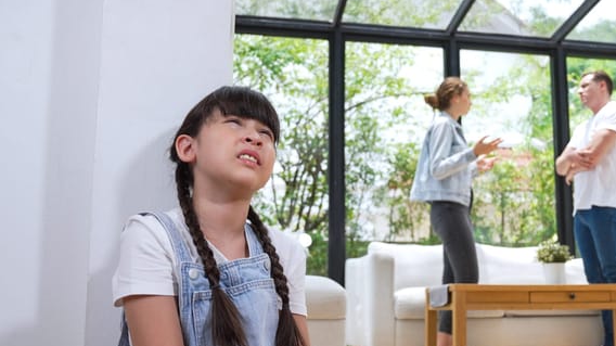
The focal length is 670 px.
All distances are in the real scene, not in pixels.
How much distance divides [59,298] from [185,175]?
363 mm

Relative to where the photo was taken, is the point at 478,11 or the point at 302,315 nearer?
the point at 302,315

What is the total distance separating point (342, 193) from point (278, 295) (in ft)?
11.8

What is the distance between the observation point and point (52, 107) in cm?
134

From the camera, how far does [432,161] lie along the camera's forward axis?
3.27m

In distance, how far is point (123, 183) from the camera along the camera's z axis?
4.13 feet

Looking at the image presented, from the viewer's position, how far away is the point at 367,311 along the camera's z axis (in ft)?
13.0

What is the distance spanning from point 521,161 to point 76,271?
4391 millimetres

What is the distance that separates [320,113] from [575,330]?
2.25 m

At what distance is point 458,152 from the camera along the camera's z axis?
329cm

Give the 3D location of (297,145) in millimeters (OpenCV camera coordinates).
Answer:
(-74, -195, 4794)

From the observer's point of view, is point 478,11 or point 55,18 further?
point 478,11

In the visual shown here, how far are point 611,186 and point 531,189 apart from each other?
1886mm

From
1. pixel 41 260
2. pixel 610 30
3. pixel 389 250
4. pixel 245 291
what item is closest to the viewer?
pixel 245 291

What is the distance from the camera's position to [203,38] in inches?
52.5

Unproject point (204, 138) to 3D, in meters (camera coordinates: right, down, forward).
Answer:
(-0.18, -0.06, 1.18)

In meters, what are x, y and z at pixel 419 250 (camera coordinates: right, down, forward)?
(0.74, 0.51, 4.44)

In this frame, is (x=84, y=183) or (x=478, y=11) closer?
(x=84, y=183)

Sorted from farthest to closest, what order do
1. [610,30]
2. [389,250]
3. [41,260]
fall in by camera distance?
[610,30]
[389,250]
[41,260]

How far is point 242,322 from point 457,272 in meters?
2.28

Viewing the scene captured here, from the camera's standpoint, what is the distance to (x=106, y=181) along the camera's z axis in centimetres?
125

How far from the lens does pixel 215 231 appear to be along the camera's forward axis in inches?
46.7

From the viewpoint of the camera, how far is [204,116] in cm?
120
